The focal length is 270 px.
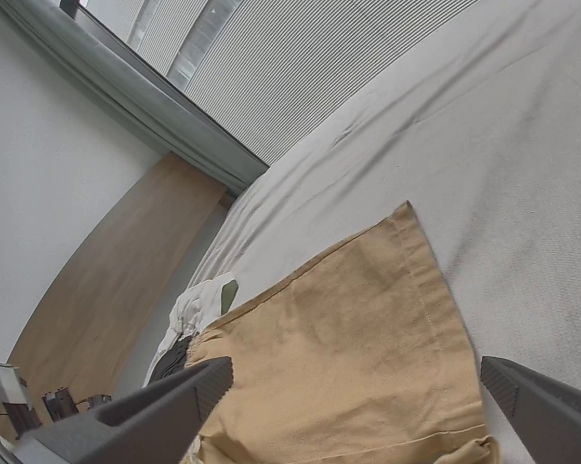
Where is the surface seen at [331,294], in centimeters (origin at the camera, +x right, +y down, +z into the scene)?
(4.3, 6.9, 29.2)

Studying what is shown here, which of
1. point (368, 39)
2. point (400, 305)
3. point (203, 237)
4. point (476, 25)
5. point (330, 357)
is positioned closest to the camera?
point (400, 305)

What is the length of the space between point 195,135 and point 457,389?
1.459 m

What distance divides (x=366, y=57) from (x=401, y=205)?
1.009 m

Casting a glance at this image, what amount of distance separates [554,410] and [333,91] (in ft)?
4.216

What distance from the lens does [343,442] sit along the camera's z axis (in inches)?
5.61

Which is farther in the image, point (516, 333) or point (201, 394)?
point (516, 333)

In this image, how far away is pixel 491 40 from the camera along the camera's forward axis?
0.333 m

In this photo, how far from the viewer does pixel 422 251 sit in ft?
0.694

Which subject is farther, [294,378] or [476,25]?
[476,25]

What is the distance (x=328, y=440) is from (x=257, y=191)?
1.104 metres

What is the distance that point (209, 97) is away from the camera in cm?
133.3

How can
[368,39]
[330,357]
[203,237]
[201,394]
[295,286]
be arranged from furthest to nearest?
[203,237], [368,39], [295,286], [330,357], [201,394]

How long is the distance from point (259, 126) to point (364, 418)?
1.403m

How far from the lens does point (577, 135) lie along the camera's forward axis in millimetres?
130

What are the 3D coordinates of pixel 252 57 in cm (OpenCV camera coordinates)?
(-20.9, -79.8, 113.3)

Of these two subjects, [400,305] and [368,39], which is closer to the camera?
[400,305]

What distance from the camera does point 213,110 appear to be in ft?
4.517

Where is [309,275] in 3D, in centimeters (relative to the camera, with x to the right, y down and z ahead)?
(2.4, 5.6, 34.9)

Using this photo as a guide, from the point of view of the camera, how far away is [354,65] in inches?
39.85

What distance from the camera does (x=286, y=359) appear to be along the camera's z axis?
0.918 feet

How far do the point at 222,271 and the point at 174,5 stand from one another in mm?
1340

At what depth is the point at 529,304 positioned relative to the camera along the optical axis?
0.115 m
